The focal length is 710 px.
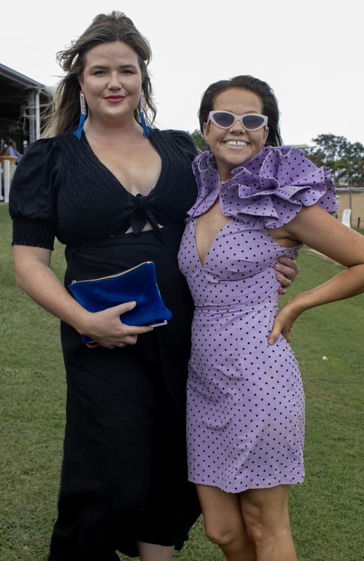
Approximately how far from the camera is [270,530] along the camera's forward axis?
2.26m

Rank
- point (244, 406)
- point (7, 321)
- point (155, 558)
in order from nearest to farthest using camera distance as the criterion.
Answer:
point (244, 406) → point (155, 558) → point (7, 321)

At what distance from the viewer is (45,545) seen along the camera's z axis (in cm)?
314

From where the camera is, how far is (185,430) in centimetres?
258

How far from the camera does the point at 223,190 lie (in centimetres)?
236

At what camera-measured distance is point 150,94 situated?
2.81 m

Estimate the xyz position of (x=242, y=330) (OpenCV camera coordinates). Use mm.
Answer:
(193, 160, 2266)

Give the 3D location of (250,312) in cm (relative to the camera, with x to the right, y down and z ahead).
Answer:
(22, 10, 229)

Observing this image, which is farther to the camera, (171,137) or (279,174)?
(171,137)

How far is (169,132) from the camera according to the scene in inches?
109

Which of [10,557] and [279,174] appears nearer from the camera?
[279,174]

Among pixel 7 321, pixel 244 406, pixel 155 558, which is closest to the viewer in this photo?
pixel 244 406

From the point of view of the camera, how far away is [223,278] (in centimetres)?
229

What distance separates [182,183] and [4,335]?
4.17 metres

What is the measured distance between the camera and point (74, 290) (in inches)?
92.4

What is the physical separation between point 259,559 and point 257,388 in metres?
0.57

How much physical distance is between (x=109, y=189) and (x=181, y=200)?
10.7 inches

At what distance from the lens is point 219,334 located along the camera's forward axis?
229cm

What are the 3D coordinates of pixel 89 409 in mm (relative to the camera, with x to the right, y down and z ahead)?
(-315, 439, 2409)

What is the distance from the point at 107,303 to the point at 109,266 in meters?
0.15

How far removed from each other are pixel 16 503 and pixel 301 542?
138cm

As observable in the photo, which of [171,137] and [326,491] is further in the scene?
[326,491]

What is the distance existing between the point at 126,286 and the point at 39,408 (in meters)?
2.62
